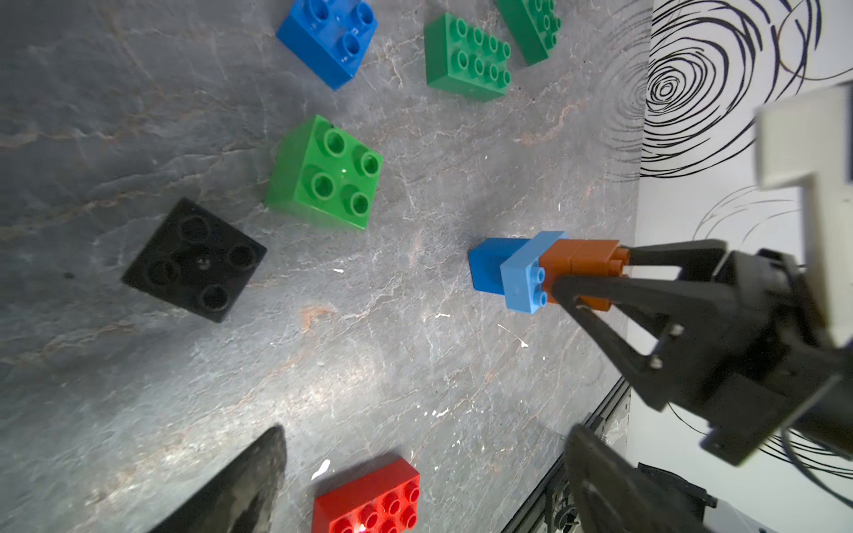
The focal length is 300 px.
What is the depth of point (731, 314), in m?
0.126
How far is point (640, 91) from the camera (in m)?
0.507
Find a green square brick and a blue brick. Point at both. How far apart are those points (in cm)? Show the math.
Green square brick: pixel (466, 54), depth ≈ 18.7 cm
Blue brick: pixel (522, 274), depth ≈ 19.1 cm
Offset in the image plane ≈ 13.5 cm
Depth offset = 19.1 - 18.7 = 0.4 cm
Total distance = √(offset in the image plane² + depth offset²) = √(13.5² + 0.4²) = 13.5 cm
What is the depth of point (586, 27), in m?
0.342
